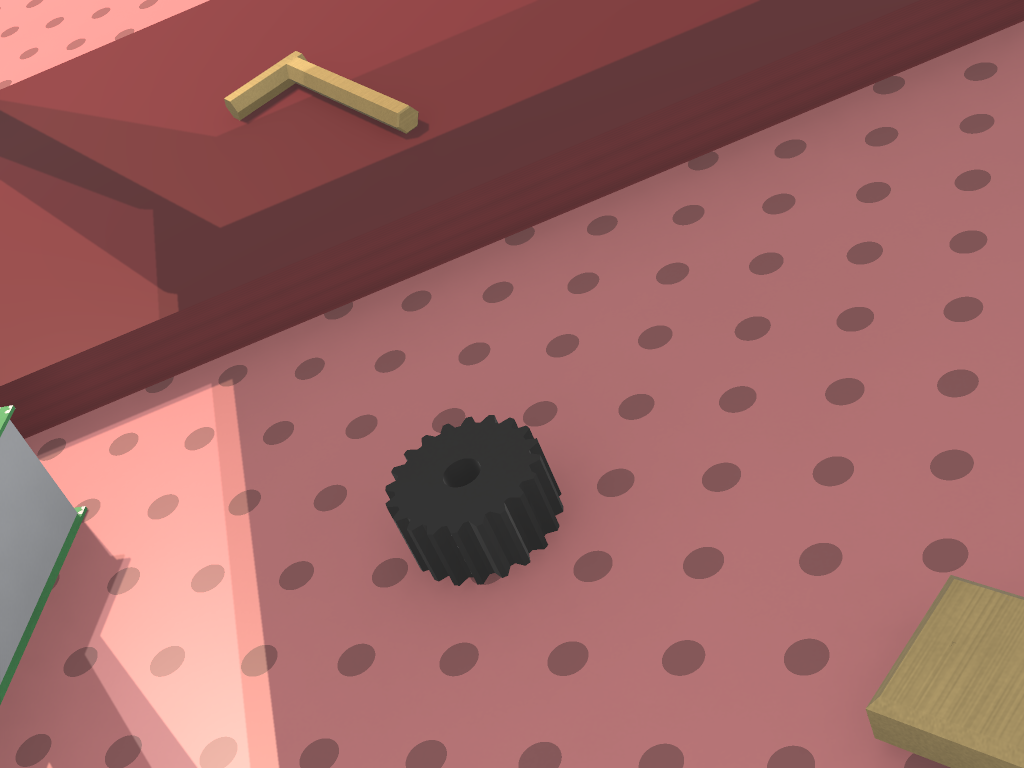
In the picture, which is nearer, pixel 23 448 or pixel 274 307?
pixel 23 448

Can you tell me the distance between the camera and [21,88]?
54.5 centimetres

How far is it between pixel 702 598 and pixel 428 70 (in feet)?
0.696

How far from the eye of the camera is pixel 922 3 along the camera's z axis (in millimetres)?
395

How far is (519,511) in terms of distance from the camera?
1.030 feet

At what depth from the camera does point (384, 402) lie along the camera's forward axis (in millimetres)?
374

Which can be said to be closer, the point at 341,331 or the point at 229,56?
the point at 341,331

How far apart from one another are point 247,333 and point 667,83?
0.125m

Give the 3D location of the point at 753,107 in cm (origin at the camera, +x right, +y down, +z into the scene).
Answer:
(6.1, -7.0, 40.2)

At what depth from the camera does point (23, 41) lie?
0.626 meters

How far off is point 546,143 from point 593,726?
0.560 ft

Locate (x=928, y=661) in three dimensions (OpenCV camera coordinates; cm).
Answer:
(6.7, 4.4, 25.5)

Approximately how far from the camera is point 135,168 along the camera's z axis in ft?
1.541

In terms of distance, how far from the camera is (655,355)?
1.162ft

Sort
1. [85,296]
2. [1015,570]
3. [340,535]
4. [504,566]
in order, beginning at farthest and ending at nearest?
[85,296] > [340,535] > [504,566] > [1015,570]

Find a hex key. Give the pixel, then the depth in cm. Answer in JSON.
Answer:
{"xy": [323, 86], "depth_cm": 45.7}

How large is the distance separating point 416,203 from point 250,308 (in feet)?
0.164

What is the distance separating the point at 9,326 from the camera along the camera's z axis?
42.4 centimetres
